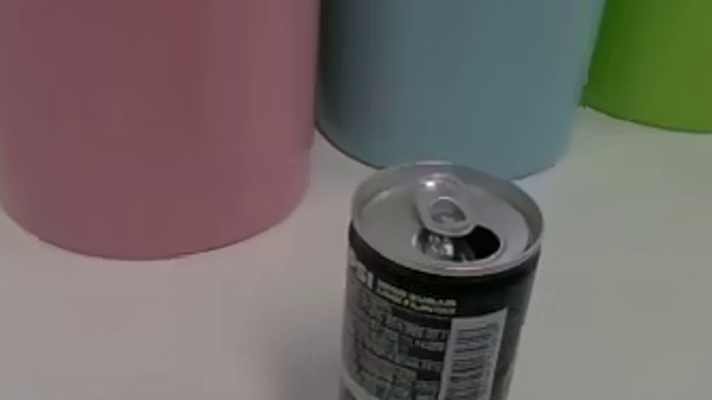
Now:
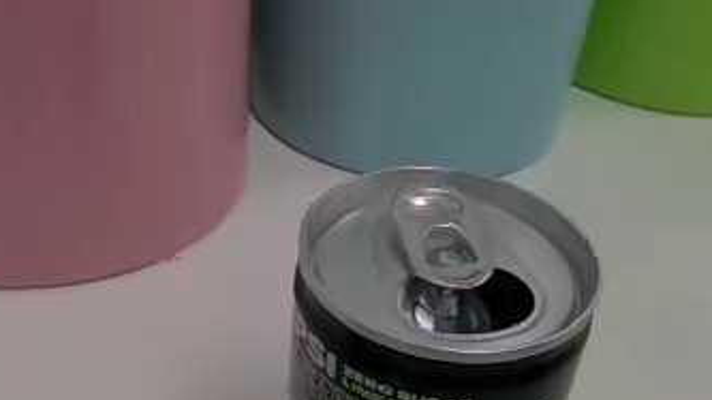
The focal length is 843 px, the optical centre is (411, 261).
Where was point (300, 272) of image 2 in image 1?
[352, 225]
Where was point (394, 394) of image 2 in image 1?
[407, 296]
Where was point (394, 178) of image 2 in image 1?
[415, 169]
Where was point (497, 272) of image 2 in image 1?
[477, 227]
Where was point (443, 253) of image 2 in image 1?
[444, 216]
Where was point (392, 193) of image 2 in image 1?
[413, 178]
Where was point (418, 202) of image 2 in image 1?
[429, 184]
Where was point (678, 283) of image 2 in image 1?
[658, 266]
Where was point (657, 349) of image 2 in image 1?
[633, 315]
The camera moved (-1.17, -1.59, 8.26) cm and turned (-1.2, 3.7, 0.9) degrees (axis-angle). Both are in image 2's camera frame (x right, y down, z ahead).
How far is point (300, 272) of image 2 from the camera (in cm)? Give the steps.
In image 1: (352, 225)
Lens distortion: small
Corrected for the turn = (352, 225) rotated by (1.2, -3.7, -0.9) degrees = (296, 208)
Shift in y = 208 − 272 = -64 px
Pixels from centre = 208 − 261 = -53 px
Depth = (focal length × move down − pixels from centre × move ahead) / shift = (843 × (-1.59) − (-53) × 8.26) / (-64) = (-1340.37 − (-437.78)) / (-64) = -902.59 / (-64) = 14.1 cm
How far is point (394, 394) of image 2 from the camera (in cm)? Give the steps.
In image 1: (407, 296)
Lens distortion: small
Corrected for the turn = (407, 296) rotated by (1.2, -3.7, -0.9) degrees = (353, 279)
Shift in y = 279 − 394 = -115 px
Pixels from centre = 279 − 261 = 18 px
Depth = (focal length × move down − pixels from centre × move ahead) / shift = (843 × (-1.59) − 18 × 8.26) / (-115) = (-1340.37 − 148.68) / (-115) = -1489.05 / (-115) = 12.9 cm
